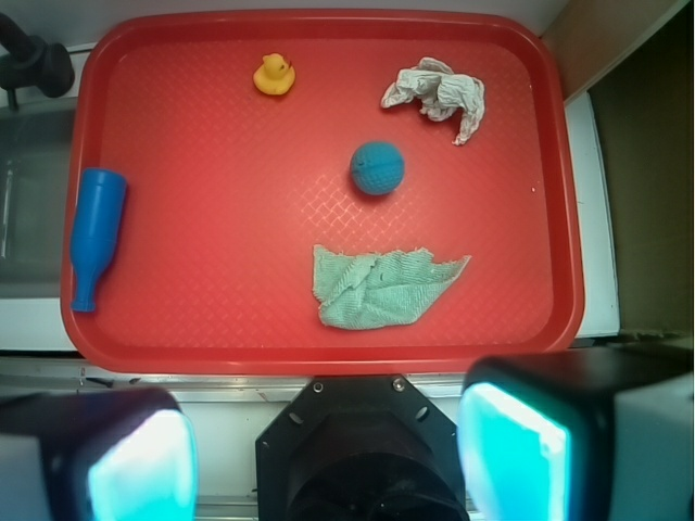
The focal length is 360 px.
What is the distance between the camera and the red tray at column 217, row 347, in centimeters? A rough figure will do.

29 centimeters

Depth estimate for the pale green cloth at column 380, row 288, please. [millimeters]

278 millimeters

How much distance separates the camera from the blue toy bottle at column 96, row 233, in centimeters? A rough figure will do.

27 centimeters

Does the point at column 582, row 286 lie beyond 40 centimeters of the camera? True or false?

False

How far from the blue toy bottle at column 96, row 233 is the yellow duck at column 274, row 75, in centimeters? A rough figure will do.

19 centimeters

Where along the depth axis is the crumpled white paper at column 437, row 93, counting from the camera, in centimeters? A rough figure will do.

29 centimeters

